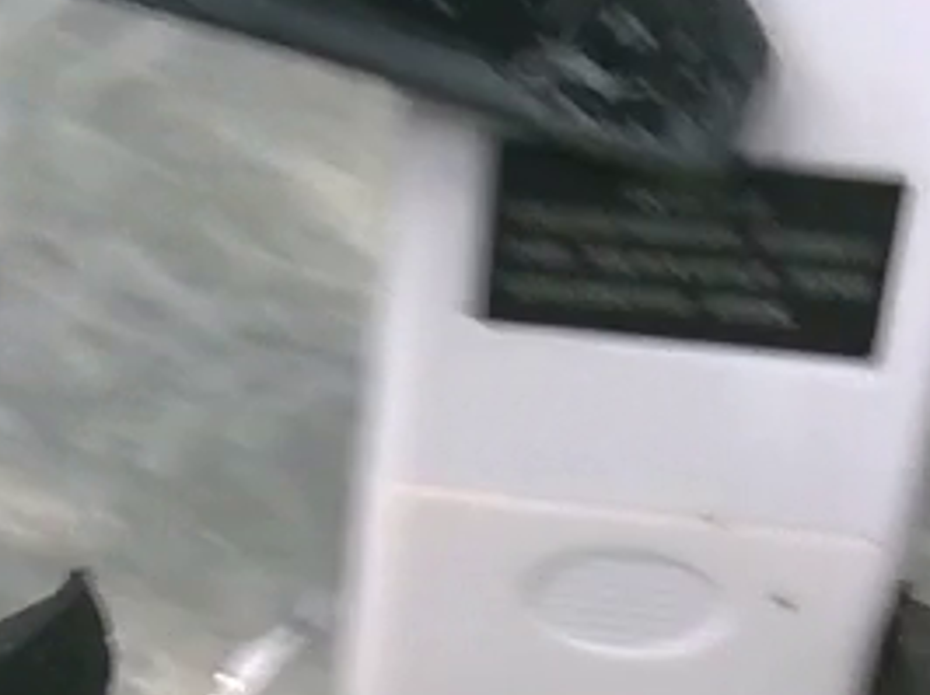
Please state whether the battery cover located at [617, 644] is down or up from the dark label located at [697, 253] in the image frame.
down
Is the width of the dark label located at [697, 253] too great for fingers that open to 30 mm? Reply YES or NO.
NO
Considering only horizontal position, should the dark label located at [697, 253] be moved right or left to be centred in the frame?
left
